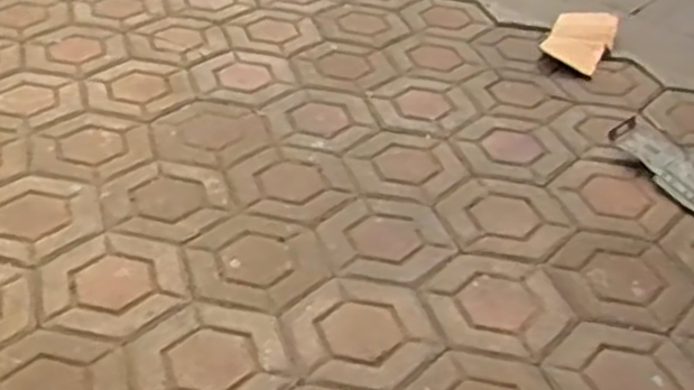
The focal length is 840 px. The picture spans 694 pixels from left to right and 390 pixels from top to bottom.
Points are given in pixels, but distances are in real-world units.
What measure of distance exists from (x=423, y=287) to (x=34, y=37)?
3.361ft

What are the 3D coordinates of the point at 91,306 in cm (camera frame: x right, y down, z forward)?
(-34.0, 14.8, 112.4)

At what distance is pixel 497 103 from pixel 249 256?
25.11 inches

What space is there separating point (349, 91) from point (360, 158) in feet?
0.698

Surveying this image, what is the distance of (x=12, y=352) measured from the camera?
1053 mm

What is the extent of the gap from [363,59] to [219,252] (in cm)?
65.0

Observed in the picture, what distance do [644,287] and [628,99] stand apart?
1.757ft

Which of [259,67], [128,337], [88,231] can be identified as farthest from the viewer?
[259,67]

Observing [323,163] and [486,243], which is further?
[323,163]

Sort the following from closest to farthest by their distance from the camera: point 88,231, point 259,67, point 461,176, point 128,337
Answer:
1. point 128,337
2. point 88,231
3. point 461,176
4. point 259,67

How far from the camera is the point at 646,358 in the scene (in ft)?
3.572

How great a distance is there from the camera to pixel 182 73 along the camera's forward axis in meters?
1.644

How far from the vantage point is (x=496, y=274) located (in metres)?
1.219

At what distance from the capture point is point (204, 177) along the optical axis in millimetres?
1377

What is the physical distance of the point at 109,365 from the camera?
3.450 ft

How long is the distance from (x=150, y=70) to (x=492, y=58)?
69.9 cm

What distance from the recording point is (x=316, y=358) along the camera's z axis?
107.7cm

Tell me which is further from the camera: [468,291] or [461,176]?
[461,176]

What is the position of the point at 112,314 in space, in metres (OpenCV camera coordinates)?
(-0.310, 0.158, 1.119)

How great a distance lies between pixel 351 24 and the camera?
6.150 ft

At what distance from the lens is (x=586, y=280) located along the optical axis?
121.8 centimetres

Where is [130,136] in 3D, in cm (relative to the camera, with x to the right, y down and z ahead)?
(-37.7, -10.3, 147.3)

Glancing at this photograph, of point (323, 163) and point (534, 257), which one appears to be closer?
point (534, 257)
